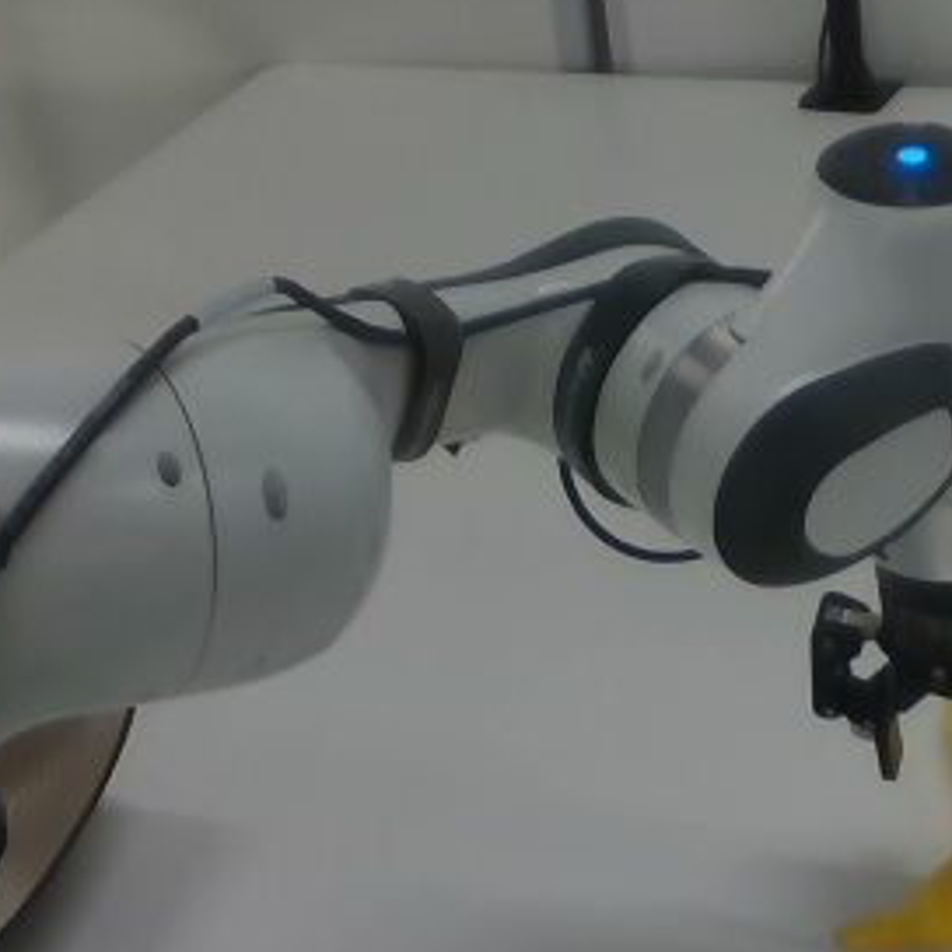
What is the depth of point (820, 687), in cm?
96.9
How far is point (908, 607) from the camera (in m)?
0.885
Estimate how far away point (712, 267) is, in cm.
80.7
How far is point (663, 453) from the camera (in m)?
0.760
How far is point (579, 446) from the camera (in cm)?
80.5
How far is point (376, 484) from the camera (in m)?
0.635
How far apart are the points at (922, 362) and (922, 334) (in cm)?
1.0
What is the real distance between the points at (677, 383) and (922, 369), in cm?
8.7
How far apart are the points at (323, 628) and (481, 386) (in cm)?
18.6
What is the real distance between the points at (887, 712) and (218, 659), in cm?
43.7
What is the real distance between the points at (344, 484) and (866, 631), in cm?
38.6
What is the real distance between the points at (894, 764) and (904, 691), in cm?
6.6
